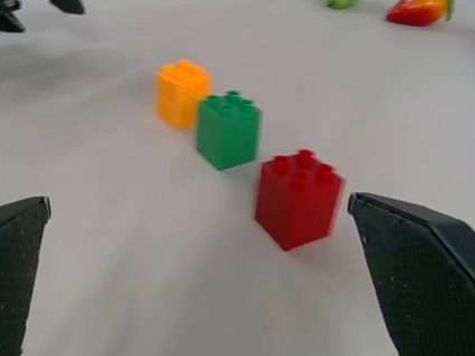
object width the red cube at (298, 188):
39 mm
